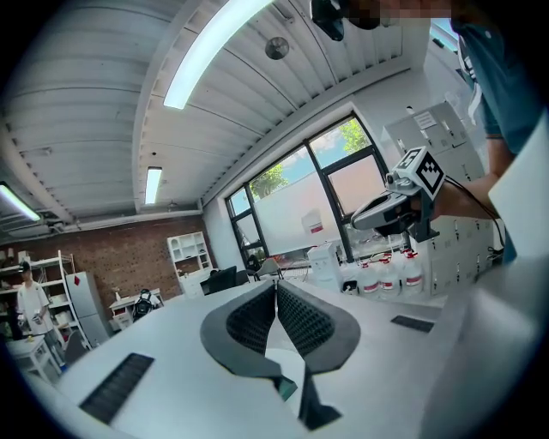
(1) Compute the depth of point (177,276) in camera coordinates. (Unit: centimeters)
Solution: roughly 441.0 cm
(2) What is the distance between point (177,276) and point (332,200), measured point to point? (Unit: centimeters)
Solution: roughly 645.5 cm
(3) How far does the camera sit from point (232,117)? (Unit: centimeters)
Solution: roughly 234.4 cm
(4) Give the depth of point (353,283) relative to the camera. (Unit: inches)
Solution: roughly 95.4 in
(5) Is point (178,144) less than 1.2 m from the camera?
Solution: no
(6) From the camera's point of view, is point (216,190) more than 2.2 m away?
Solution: yes
